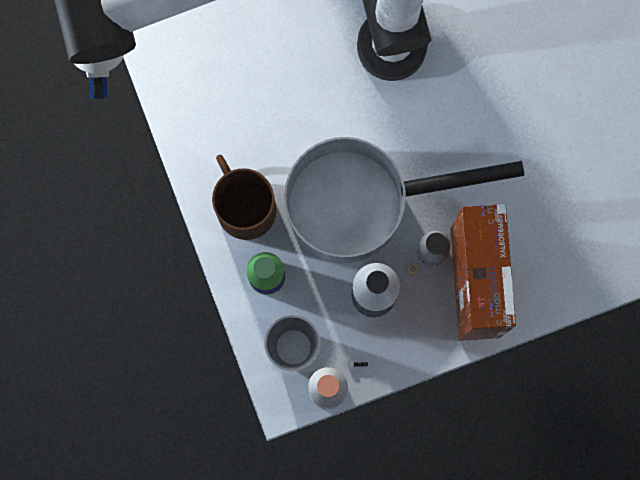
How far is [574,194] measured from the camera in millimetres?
2597

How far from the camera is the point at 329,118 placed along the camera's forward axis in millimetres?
2612

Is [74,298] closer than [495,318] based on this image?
No

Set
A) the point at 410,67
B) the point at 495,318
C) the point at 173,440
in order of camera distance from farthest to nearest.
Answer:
1. the point at 173,440
2. the point at 410,67
3. the point at 495,318

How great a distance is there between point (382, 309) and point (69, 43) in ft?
2.12

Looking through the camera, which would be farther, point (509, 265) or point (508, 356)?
point (508, 356)

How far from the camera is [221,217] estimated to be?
2.59 metres

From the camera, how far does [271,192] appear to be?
2.49 metres

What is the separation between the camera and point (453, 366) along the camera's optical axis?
2566 millimetres

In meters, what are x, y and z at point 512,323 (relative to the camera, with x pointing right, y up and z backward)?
(0.252, -0.110, -2.351)

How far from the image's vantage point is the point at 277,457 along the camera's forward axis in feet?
11.19

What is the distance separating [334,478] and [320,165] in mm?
983

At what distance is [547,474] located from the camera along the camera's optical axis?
11.174ft

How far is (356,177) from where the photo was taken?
259.7 cm

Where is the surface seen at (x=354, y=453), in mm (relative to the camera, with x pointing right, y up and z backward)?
(66, -406, -3412)

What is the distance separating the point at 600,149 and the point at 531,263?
0.642 ft

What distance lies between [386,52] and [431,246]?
0.901ft
